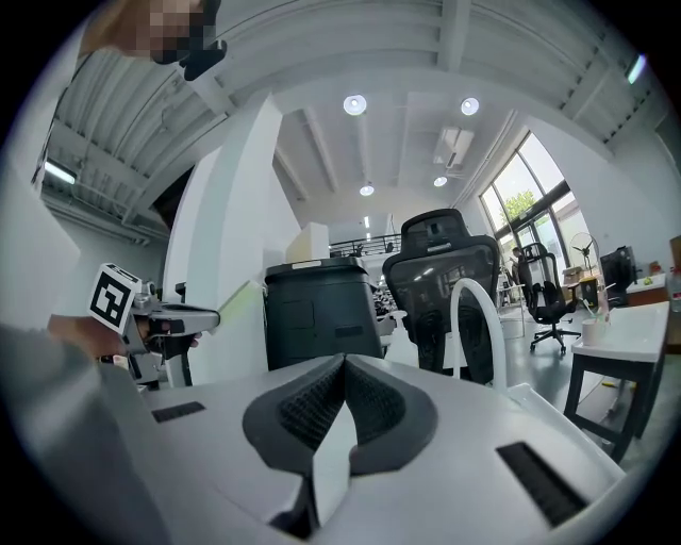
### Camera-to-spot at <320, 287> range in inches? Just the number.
28.2

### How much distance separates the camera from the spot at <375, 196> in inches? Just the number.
248.5

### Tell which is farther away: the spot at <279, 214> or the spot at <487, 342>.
spot at <279, 214>

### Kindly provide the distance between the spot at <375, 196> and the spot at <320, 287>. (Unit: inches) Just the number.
261.9

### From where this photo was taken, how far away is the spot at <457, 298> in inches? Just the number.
10.7

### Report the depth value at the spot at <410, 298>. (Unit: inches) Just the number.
27.9

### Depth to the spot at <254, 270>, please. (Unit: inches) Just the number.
25.6

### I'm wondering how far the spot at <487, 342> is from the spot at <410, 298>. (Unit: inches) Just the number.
17.5

